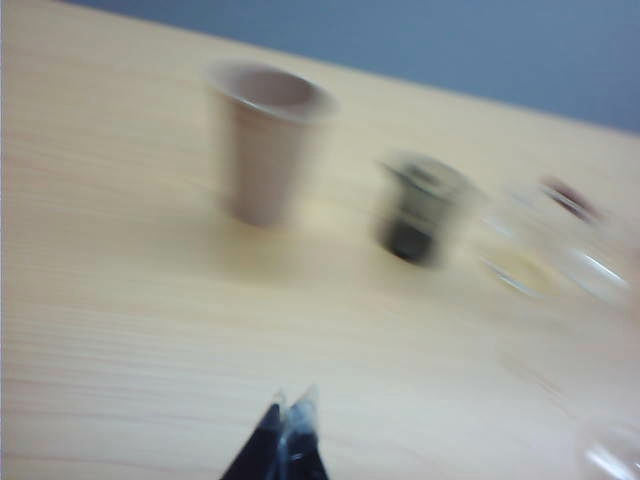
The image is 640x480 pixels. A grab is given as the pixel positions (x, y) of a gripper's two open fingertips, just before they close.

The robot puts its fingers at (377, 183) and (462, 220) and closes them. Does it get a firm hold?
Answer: Yes

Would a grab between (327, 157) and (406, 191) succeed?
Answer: No

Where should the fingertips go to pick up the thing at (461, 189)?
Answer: [[372, 182], [466, 219]]

